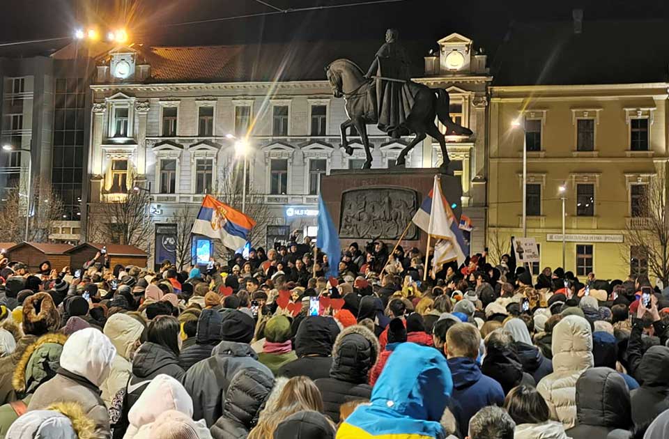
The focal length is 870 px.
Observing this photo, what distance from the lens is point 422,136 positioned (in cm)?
2203

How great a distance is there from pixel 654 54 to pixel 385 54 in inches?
1551

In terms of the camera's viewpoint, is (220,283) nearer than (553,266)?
Yes

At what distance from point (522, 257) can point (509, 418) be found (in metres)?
15.8

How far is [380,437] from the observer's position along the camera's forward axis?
377cm

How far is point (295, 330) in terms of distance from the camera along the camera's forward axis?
8.84 metres

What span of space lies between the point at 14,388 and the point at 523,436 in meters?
3.76

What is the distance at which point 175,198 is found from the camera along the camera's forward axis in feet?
191

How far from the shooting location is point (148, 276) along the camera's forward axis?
17.5 metres

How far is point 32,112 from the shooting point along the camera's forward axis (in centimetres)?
6344

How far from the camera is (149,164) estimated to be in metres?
58.8

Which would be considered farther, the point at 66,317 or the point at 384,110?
the point at 384,110

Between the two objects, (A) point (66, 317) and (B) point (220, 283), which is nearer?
(A) point (66, 317)

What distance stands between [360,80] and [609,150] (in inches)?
1365

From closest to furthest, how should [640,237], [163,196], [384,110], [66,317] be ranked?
1. [66,317]
2. [384,110]
3. [640,237]
4. [163,196]

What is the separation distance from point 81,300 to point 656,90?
48098 mm

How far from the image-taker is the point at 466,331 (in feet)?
20.7

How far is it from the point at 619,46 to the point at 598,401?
5565 centimetres

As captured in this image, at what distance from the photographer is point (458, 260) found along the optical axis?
17.9 m

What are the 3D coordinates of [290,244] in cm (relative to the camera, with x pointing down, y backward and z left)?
(67, -2303, 117)

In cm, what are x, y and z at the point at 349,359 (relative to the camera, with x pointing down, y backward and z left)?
(91, -568, -10)

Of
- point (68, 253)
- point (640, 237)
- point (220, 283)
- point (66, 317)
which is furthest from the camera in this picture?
point (640, 237)

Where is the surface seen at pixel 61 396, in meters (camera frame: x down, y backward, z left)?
(1.08, -5.34, 1.68)
